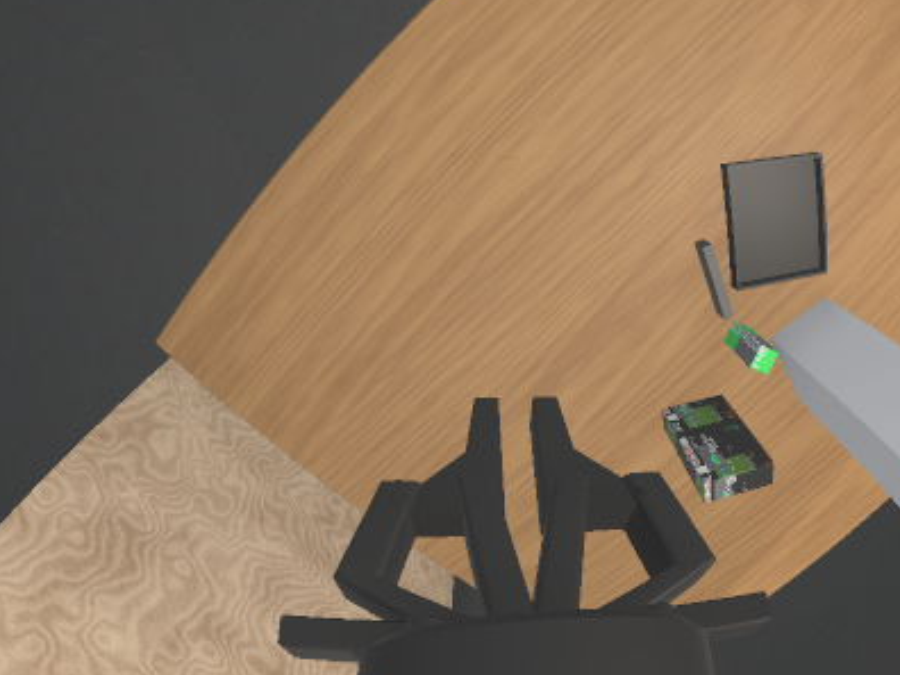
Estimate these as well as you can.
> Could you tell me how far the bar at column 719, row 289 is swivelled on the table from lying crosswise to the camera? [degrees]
64
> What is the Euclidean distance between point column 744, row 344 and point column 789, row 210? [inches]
4
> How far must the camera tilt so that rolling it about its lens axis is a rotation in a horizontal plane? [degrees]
22
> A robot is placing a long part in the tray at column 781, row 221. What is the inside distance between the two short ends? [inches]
4
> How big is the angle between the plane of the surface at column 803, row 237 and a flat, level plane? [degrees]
0
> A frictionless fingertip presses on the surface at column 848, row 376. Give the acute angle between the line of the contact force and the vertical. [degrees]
90
